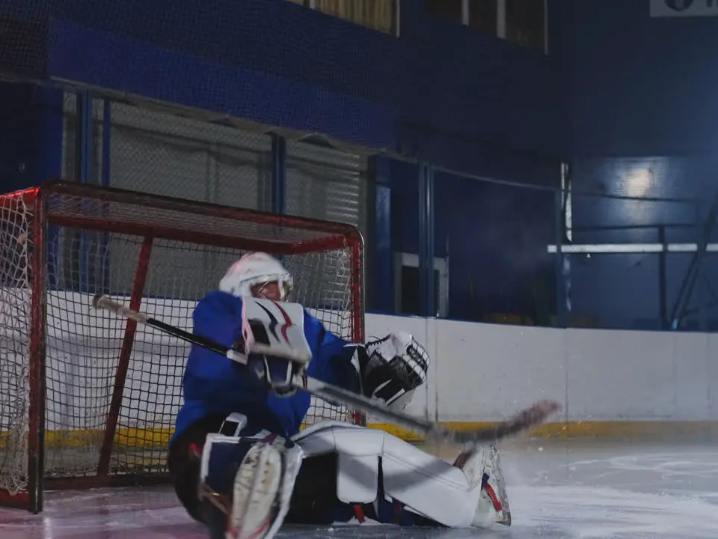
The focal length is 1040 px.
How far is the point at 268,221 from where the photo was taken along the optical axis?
172 inches

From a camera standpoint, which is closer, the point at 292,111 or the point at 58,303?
the point at 58,303

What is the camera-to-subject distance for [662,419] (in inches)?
362

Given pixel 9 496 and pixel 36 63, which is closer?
pixel 9 496

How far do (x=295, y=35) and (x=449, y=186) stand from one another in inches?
92.4

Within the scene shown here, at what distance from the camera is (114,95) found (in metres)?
7.53

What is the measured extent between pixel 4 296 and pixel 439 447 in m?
3.77

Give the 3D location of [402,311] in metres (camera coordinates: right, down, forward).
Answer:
(0.42, 0.40, 9.96)

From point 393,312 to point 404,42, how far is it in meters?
3.16

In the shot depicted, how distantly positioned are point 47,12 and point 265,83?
1.84 m

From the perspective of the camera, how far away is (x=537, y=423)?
305cm

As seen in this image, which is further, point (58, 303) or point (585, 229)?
point (585, 229)

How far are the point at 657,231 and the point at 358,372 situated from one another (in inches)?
336

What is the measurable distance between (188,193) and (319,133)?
4.00 feet

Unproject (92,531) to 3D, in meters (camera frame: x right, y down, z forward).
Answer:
(-0.81, 0.79, 3.16)

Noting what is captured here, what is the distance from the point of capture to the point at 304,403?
3324 mm

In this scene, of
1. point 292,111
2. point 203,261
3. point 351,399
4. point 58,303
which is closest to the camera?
point 351,399

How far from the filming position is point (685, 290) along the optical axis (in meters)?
10.4

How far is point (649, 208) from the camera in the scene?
11.4 metres

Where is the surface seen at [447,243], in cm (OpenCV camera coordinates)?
(92, -27, 1084)

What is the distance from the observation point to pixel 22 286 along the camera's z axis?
3944mm

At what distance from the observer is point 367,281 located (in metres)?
9.95

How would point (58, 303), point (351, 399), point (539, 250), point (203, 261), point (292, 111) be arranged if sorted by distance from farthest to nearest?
point (539, 250)
point (292, 111)
point (203, 261)
point (58, 303)
point (351, 399)
